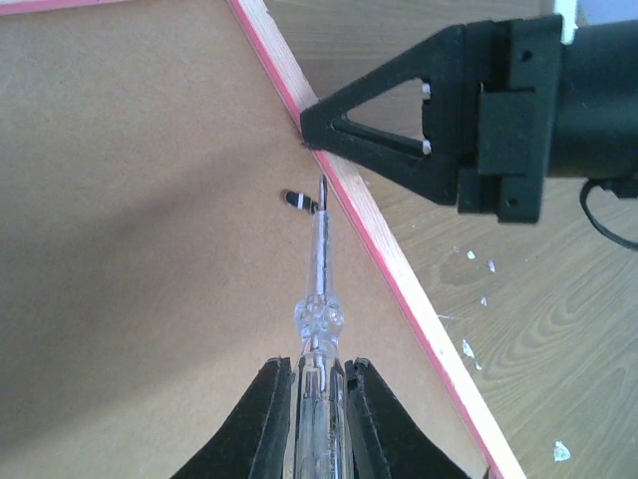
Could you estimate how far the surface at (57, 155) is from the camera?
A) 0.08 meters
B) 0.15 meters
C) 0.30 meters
B
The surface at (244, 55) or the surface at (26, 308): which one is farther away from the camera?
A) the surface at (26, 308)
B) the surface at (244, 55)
B
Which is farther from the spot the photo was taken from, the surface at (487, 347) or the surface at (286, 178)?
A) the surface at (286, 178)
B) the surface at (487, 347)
B
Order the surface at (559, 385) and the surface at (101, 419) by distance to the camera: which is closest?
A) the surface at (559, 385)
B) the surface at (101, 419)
B
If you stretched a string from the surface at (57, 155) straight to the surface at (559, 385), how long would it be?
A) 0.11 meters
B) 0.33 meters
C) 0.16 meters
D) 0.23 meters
B
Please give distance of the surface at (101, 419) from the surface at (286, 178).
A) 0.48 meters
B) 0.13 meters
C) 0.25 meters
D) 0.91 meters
B
